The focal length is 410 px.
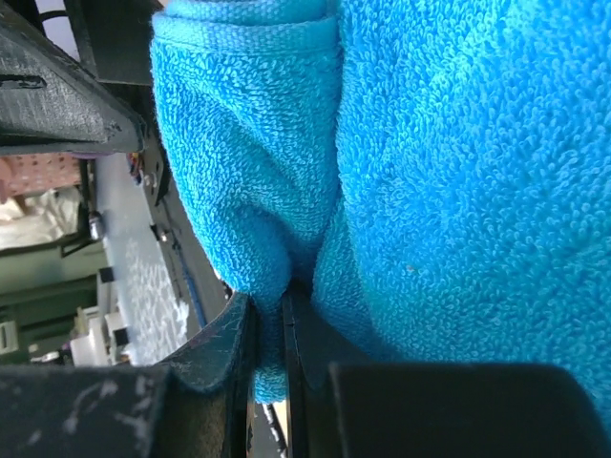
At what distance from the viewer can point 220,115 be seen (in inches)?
4.20

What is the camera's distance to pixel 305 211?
0.12 metres

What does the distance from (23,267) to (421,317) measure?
481.0 cm

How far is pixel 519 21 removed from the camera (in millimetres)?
75

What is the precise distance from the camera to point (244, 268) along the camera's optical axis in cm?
12.0

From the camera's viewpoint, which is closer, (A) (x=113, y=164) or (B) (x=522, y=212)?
(B) (x=522, y=212)

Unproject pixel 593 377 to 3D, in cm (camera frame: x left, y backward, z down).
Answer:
(-5.1, -7.5, 2.7)

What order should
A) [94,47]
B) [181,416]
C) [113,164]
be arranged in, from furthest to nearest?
[113,164] → [94,47] → [181,416]

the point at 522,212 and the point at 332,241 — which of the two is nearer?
the point at 522,212

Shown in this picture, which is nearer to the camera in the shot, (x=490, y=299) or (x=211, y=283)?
(x=490, y=299)

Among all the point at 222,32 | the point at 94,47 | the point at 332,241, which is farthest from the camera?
the point at 94,47

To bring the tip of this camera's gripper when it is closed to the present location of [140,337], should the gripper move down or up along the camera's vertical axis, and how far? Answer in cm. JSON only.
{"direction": "down", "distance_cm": 13.5}

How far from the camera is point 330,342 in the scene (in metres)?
0.09

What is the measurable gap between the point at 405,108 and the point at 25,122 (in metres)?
0.13

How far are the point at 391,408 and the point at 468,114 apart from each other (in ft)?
0.23

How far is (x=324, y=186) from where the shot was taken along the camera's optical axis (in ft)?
0.38

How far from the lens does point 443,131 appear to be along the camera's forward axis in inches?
3.54

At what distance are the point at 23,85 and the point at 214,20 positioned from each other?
0.251 ft

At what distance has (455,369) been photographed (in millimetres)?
34

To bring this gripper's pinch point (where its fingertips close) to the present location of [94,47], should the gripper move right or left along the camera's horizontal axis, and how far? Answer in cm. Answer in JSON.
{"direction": "left", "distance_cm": 9.3}

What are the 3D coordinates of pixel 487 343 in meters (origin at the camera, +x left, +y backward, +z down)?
(-0.039, -0.089, 0.024)

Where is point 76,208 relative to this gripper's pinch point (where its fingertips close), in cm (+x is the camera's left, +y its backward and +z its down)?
(152.1, -253.6, -15.9)

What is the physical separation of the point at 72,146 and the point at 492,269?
5.43 inches

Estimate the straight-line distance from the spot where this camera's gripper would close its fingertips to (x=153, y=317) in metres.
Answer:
0.37

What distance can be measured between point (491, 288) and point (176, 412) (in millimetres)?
69

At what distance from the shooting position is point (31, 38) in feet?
0.41

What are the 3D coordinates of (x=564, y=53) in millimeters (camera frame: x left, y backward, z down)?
(-43, -70, -29)
